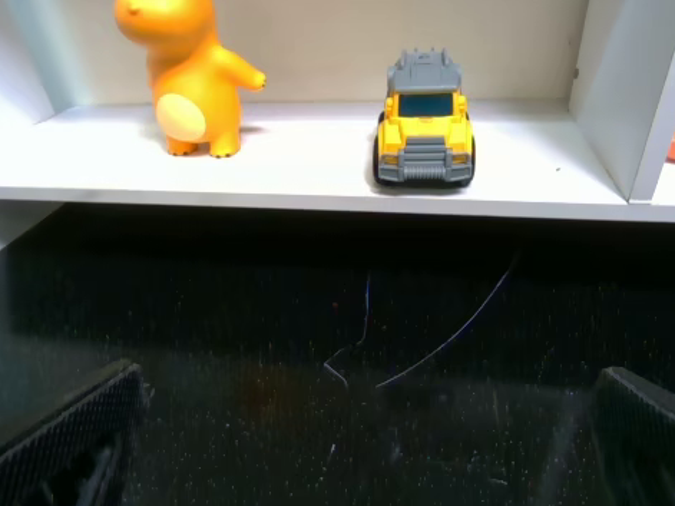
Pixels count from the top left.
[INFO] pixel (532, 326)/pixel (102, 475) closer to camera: pixel (102, 475)
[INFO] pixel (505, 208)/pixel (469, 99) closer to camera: pixel (505, 208)
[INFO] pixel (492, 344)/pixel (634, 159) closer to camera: pixel (634, 159)
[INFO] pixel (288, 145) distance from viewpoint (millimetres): 377
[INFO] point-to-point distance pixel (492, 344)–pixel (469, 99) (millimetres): 248
